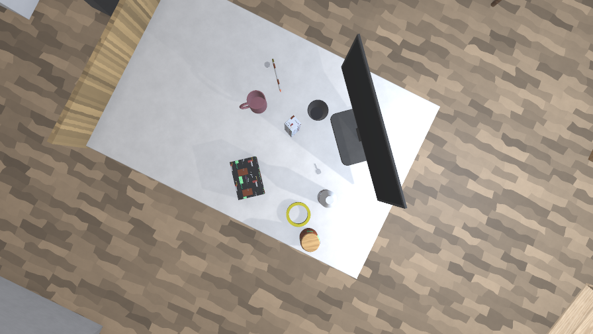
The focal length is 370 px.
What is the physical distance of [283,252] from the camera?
7.218 feet

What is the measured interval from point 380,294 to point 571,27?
2.02 metres

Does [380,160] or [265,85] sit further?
[265,85]

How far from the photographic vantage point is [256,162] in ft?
4.67

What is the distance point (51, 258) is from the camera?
2167mm

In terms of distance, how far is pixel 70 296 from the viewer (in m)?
2.17

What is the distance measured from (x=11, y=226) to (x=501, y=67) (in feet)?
10.17

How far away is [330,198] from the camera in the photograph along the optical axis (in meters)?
1.34

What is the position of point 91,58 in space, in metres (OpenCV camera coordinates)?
(-0.716, -0.378, 1.281)

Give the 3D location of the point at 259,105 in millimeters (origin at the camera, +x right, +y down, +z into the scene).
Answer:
(-150, -250, 1493)

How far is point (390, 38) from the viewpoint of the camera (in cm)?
224.1

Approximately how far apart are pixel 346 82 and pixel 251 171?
0.50m

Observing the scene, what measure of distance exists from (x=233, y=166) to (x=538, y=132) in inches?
76.05

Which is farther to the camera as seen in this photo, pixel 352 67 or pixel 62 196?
pixel 62 196

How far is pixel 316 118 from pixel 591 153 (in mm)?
1889

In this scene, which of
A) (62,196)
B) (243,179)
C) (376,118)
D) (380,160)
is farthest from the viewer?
(62,196)

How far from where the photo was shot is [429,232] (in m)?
2.22

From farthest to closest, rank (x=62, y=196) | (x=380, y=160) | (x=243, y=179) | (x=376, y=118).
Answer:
(x=62, y=196)
(x=243, y=179)
(x=380, y=160)
(x=376, y=118)

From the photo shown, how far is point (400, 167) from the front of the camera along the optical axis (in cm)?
150.6

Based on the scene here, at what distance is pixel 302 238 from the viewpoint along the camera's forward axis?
1.36 meters

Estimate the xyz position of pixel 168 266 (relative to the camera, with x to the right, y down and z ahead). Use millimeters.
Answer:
(-763, 589, 2182)

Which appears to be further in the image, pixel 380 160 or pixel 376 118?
pixel 380 160

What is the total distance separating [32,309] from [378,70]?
239.2 centimetres
